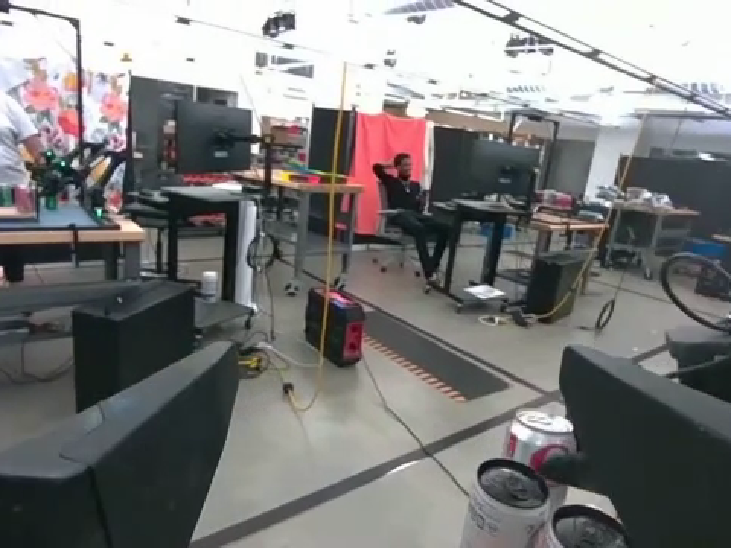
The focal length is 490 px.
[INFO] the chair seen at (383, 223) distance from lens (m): 5.7
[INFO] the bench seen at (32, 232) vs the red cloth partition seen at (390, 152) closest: bench
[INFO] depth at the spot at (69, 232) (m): 2.3
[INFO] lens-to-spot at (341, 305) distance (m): 3.1
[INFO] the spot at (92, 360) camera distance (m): 2.1
